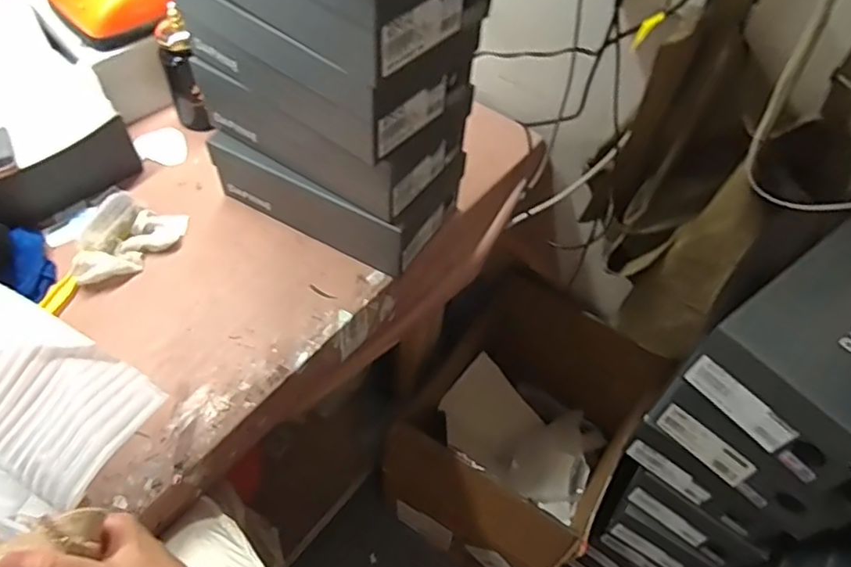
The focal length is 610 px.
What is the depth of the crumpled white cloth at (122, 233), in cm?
81.4
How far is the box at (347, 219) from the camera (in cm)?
82.5
